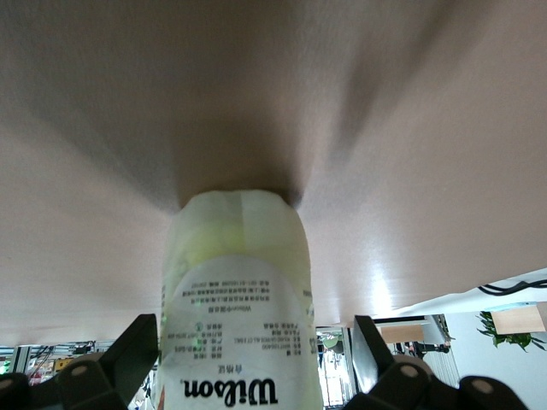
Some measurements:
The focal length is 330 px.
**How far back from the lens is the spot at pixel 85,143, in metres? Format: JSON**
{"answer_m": 0.120}

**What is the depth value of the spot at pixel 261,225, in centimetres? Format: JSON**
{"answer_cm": 14.5}

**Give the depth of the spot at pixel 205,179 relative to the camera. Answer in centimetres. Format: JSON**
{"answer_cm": 15.0}

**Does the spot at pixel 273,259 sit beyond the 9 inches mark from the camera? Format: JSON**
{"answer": false}

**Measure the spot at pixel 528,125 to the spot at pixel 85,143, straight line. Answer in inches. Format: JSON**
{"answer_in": 6.6}

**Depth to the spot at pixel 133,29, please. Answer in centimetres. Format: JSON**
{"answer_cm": 7.9}

